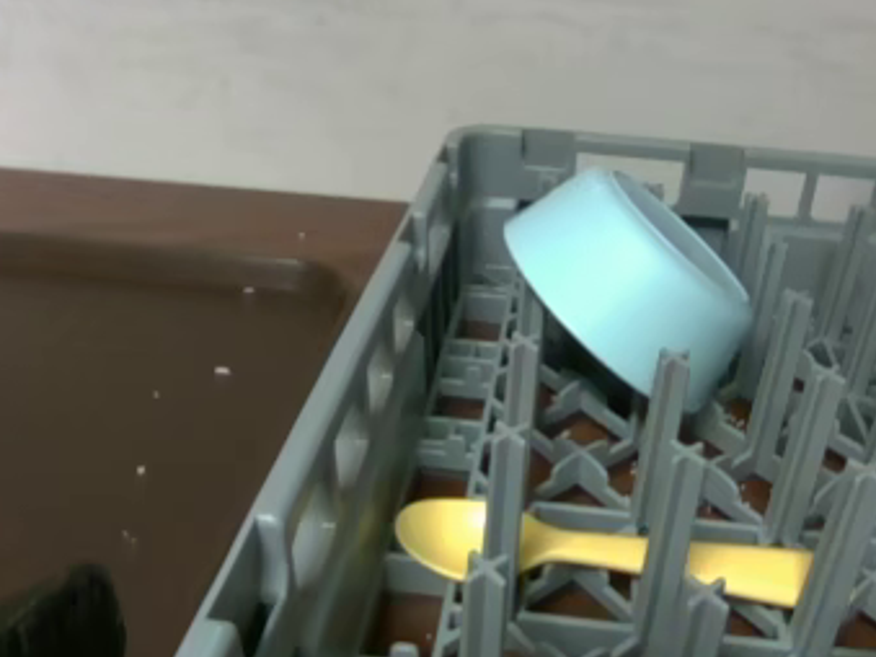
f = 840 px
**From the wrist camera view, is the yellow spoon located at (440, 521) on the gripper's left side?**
yes

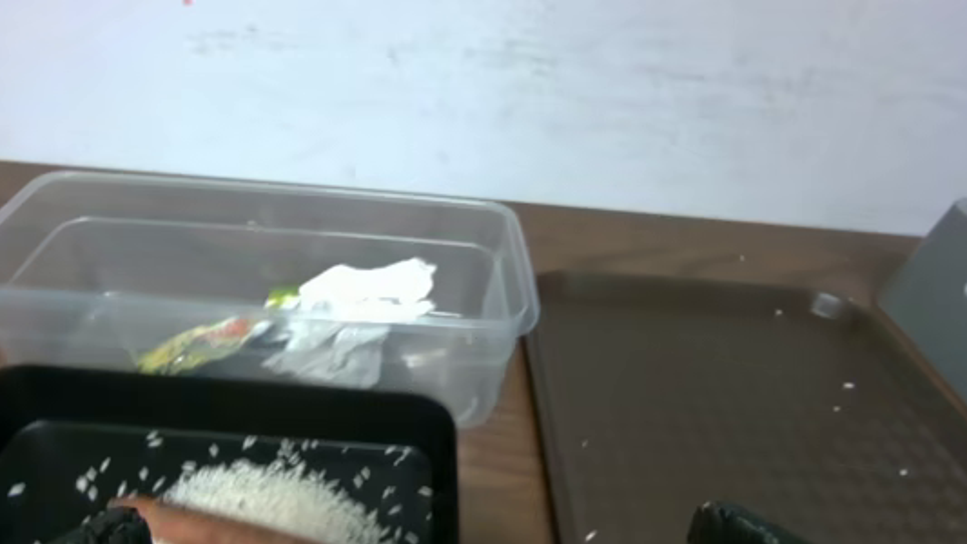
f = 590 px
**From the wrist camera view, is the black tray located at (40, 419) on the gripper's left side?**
yes

